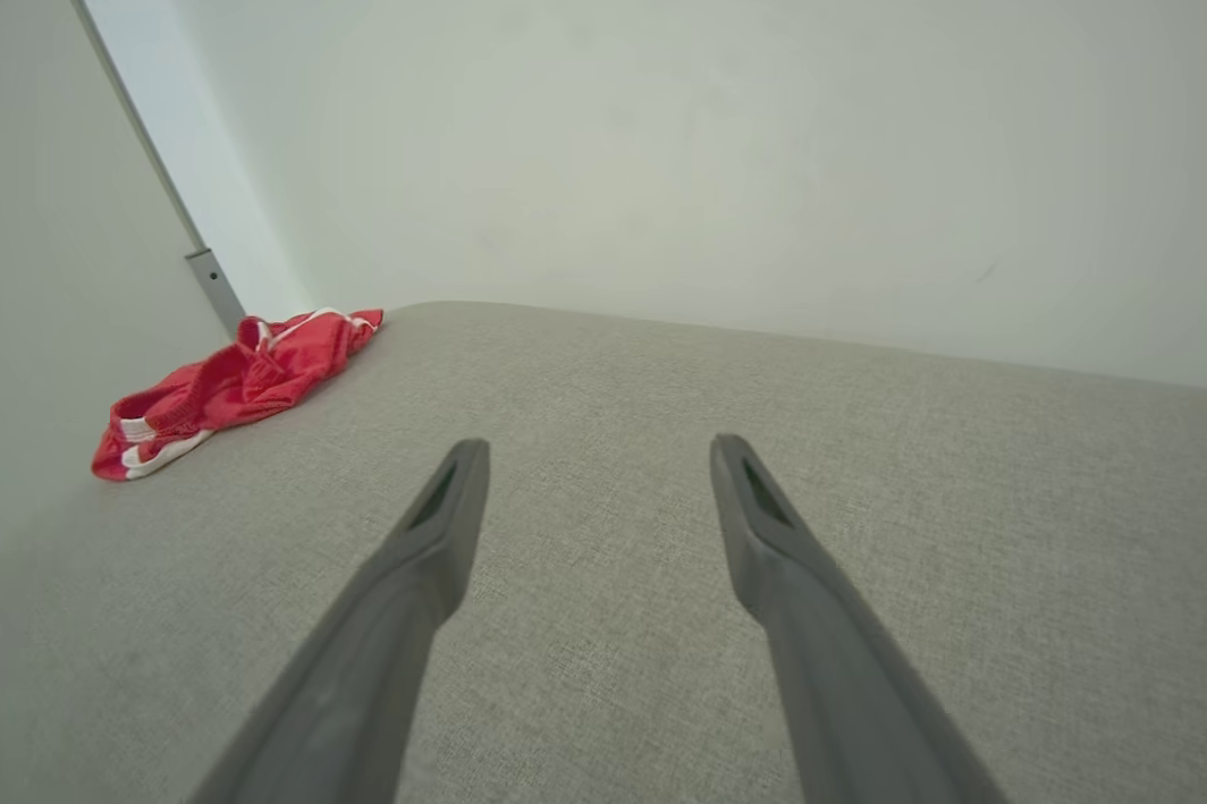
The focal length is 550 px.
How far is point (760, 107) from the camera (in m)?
0.482
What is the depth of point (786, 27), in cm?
44.0
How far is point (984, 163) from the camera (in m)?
0.416
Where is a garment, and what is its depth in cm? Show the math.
Pixel: (234, 386)
Edge pixels: (212, 353), (257, 422)
Span in the image = sqrt((257 - 212)**2 + (422 - 353)**2) = 82 px
Real span ~ 6.5 cm
Depth = focal length * real span / span in the image = 550 * 6.5 / 82 = 43.6 cm
